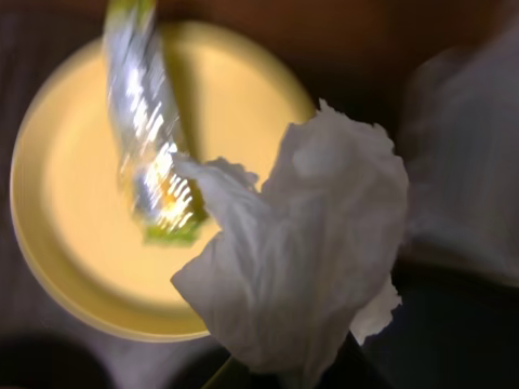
Advance the TCP 7 centimeters along its approach direction: would it remain short of the plate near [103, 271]?
yes
What's the lateral misalignment of the plate relative to the jaws, in cm?
left by 12.2
